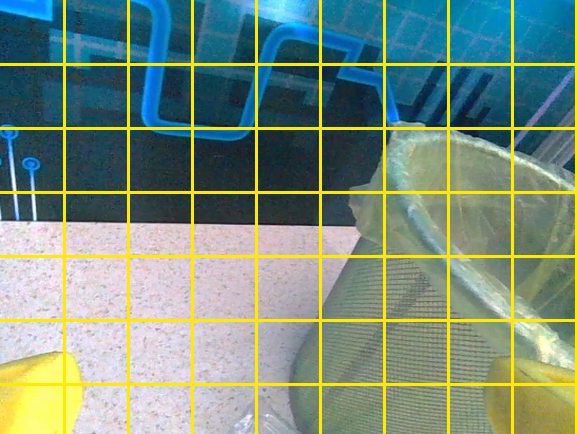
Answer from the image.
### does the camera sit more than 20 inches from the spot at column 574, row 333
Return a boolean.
false

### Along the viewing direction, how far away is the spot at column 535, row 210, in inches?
~16.3 inches

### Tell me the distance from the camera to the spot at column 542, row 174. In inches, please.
~15.8 inches

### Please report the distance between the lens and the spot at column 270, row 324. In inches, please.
~19.8 inches

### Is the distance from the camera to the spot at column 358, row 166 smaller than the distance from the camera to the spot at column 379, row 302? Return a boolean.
false

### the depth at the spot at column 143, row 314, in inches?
~17.9 inches

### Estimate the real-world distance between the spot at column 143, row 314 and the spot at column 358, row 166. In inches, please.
~14.3 inches

